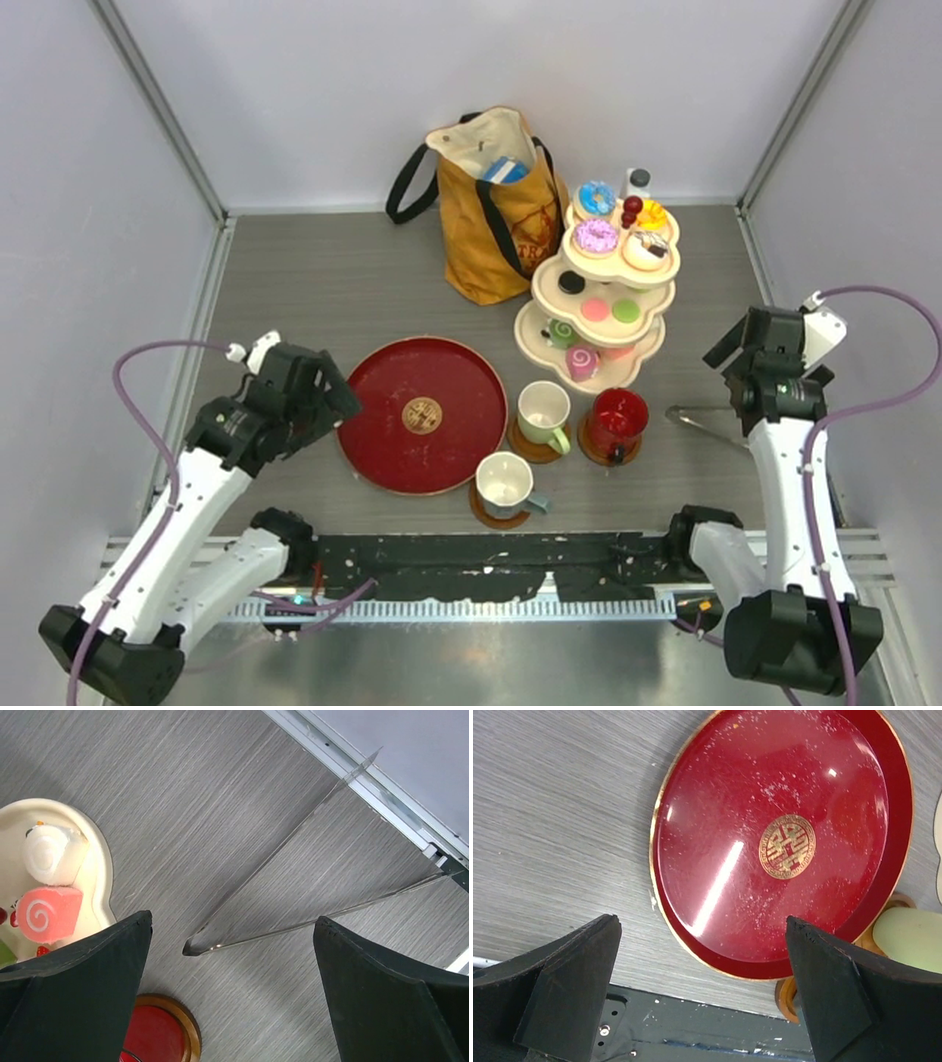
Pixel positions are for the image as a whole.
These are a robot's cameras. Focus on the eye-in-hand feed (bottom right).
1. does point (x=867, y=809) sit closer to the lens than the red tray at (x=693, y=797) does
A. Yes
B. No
B.
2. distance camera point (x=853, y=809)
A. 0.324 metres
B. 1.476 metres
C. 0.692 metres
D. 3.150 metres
A.
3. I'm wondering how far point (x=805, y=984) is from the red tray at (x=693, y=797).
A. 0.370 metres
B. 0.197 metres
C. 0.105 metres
B.
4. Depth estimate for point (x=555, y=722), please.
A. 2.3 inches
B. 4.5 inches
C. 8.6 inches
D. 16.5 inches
C.
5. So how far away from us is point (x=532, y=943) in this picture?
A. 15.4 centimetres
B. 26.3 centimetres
B.
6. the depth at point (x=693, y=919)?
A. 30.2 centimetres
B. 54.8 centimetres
A.
